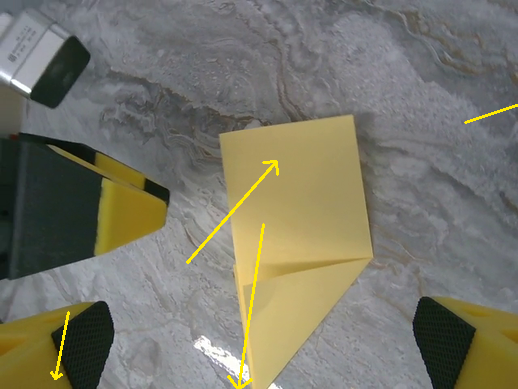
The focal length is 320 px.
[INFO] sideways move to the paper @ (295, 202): right: 24 millimeters
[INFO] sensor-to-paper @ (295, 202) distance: 220 millimeters
